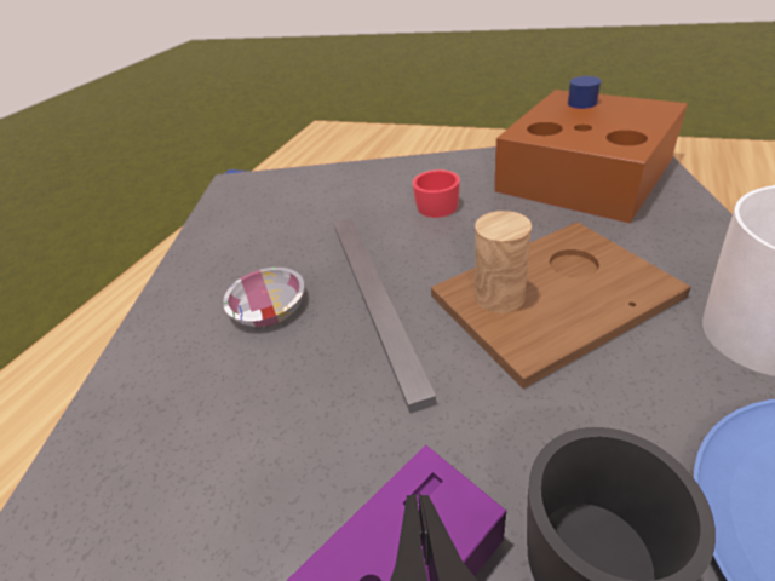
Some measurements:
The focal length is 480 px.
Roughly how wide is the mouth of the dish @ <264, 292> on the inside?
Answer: Roughly 0.050 metres
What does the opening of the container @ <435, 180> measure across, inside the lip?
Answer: Roughly 0.033 metres
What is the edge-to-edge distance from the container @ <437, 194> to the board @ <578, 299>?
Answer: Roughly 0.078 metres
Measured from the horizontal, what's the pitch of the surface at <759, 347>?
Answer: Roughly 85°
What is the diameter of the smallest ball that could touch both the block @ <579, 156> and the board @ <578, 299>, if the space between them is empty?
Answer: Roughly 0.028 metres
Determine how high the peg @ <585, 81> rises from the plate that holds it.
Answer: Roughly 0.019 metres
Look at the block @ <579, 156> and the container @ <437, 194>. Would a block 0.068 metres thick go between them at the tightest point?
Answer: No
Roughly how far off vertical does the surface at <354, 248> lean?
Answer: Roughly 90°
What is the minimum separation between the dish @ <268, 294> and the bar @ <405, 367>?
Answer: Roughly 0.036 metres
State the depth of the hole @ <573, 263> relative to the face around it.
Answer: Roughly 0.005 metres
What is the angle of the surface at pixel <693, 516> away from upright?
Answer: Roughly 3°
